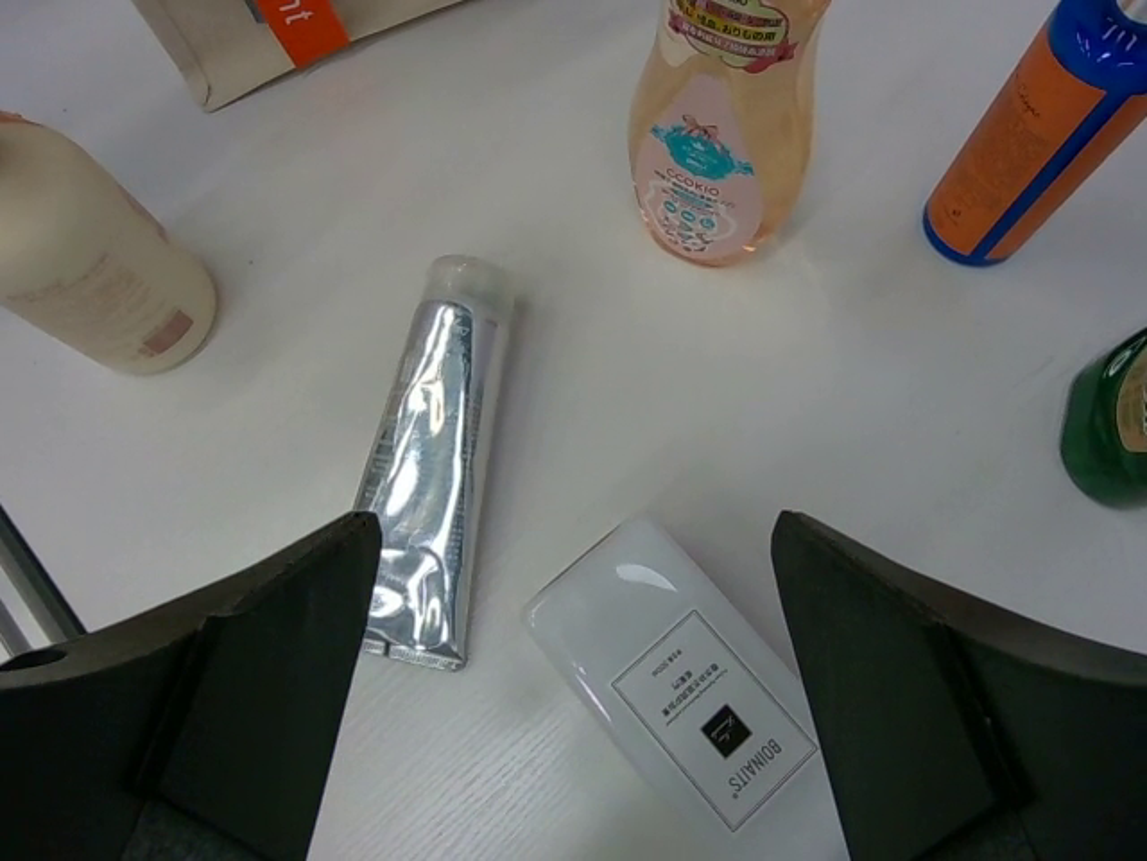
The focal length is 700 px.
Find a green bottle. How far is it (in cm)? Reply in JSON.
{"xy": [1104, 422], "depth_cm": 32.3}
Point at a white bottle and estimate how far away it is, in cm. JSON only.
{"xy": [94, 273], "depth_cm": 31.1}
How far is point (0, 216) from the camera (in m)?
0.277
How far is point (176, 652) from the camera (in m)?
0.079
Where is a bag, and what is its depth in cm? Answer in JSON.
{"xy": [228, 45], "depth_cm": 42.1}
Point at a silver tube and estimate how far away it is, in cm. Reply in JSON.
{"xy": [423, 476], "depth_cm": 33.8}
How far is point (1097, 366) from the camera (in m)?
0.346
